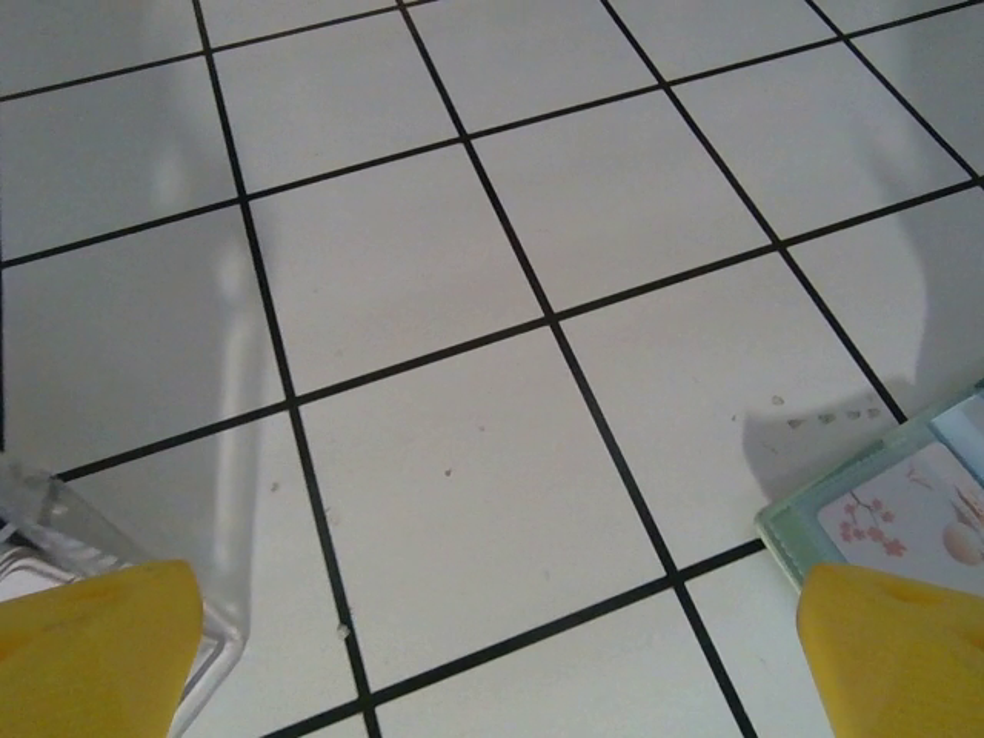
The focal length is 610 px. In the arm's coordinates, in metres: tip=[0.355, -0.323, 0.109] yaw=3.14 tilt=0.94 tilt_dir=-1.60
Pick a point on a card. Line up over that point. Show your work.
Card: at (910, 523)
Where the gripper would land: (486, 640)
Gap right in the picture ≈ 0.138 m
Gap up in the picture ≈ 0.033 m
Picture right, in the arm's axes = (cos(yaw), sin(yaw)) = (cos(3.14), sin(3.14)) = (-1.000, 0.002)
Picture up, in the arm's axes = (-sin(yaw), cos(yaw)) = (-0.002, -1.000)
Move = gap right × picture right + gap up × picture up = 0.138 × (-1.000, 0.002) + 0.033 × (-0.002, -1.000) = (-0.138, -0.033) m
Target = tip + move = (0.355, -0.323) + (-0.138, -0.033) = (0.217, -0.356) m
Length of the move = √((-0.138)² + (-0.033)²) = 0.142 m
Lined up before moving (within 0.02 m)? 0.142 ≥ 0.02, so no
